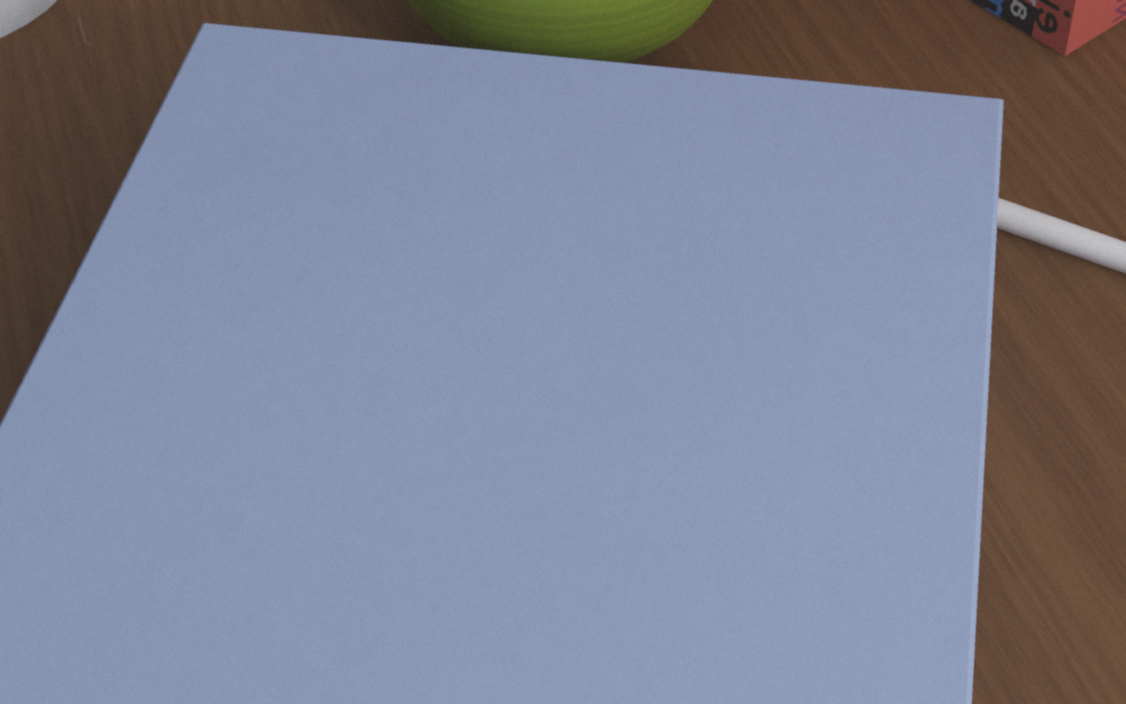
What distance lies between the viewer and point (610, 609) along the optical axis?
0.902ft

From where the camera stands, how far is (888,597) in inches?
10.83

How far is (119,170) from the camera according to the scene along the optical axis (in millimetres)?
410

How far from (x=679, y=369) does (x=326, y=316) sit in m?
0.06

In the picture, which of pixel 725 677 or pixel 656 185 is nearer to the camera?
pixel 725 677

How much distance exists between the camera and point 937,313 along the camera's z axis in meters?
0.31

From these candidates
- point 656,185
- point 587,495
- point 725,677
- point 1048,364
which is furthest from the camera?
point 1048,364

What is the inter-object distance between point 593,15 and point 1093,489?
0.429 ft

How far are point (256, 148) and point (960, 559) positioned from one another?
141 mm

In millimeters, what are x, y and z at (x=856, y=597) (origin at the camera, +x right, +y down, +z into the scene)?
(40, 34, 275)

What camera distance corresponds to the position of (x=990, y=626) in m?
0.33

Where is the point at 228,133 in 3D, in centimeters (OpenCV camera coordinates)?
(-5.8, -3.8, 34.7)

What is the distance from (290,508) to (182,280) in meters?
0.05

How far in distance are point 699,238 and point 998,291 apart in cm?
8.0

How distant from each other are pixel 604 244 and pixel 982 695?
0.306 feet

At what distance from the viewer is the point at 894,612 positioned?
273 millimetres

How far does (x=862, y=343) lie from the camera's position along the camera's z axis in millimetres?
309

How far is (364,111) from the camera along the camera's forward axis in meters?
0.35

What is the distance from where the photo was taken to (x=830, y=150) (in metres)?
0.34

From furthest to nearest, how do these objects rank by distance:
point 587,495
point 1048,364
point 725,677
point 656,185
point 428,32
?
point 428,32 → point 1048,364 → point 656,185 → point 587,495 → point 725,677

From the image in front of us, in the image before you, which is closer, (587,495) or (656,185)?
(587,495)

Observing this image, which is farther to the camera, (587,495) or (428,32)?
(428,32)

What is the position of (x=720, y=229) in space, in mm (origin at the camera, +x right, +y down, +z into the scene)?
(26, -20, 327)
